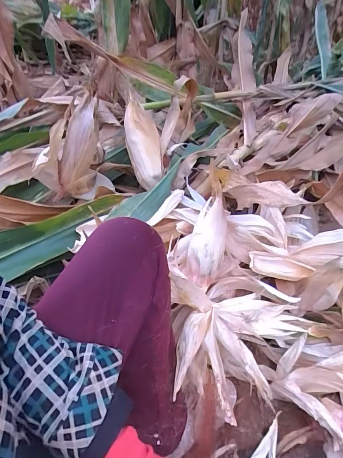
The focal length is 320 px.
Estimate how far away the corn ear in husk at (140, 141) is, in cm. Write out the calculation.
Edge pixels: (134, 97), (145, 189)
Actual span ≈ 24.5 cm
Span in the image = √((145 − 134)² + (189 − 97)²) = 93 px
Distance = focal length × actual span ÷ span in the image = 320 × 24.5 ÷ 93 = 84.3 cm
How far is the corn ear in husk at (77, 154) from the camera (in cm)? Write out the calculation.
Edge pixels: (85, 98), (80, 195)
Actual span ≈ 21.3 cm
Span in the image = √((85 − 80)² + (195 − 98)²) = 97 px
Distance = focal length × actual span ÷ span in the image = 320 × 21.3 ÷ 97 = 70.3 cm
